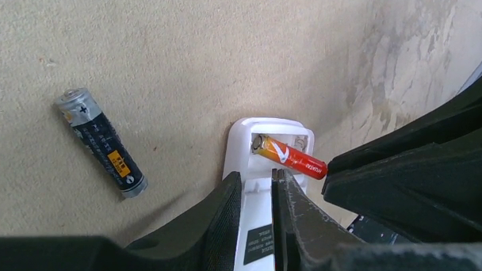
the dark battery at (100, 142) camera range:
11.1 cm
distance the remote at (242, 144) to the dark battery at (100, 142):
6.1 cm
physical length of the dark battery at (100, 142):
4.2 cm
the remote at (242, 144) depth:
15.5 cm
